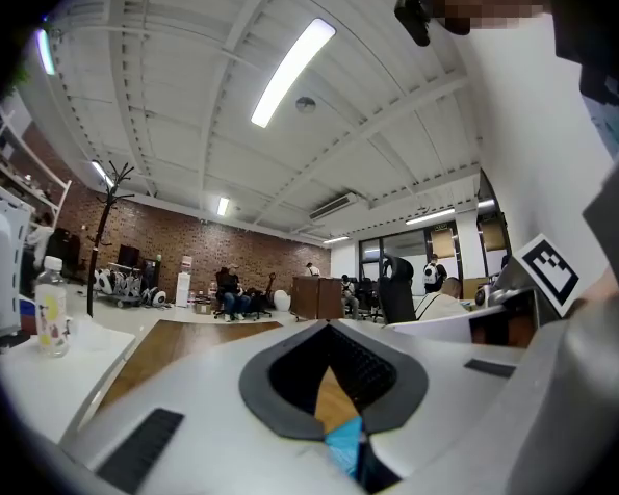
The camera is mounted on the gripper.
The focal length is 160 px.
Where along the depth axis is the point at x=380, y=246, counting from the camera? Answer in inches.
189.9 inches
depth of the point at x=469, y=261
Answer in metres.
2.703 metres
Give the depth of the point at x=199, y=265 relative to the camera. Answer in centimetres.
377.7 centimetres
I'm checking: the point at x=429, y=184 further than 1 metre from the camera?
yes
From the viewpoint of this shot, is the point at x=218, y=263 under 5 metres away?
yes
